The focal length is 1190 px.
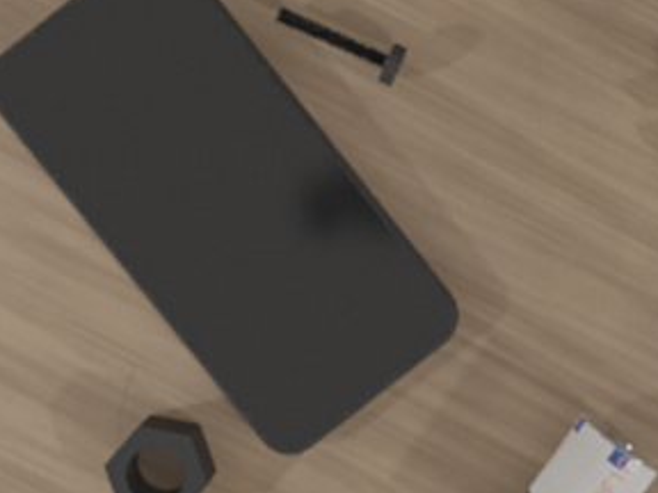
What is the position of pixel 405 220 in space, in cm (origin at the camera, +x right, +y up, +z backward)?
(2.2, 0.8, -34.4)

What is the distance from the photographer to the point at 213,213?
1.119 ft

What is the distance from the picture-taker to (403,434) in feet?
1.15

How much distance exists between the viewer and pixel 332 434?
0.35 meters

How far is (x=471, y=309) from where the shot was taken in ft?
1.13

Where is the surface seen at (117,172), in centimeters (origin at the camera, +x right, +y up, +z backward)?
(-5.9, 2.1, -34.3)

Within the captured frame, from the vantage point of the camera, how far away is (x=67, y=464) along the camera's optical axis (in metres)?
0.36

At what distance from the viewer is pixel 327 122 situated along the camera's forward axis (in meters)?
0.34

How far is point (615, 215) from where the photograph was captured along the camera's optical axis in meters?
0.34

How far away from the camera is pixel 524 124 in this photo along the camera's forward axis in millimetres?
338
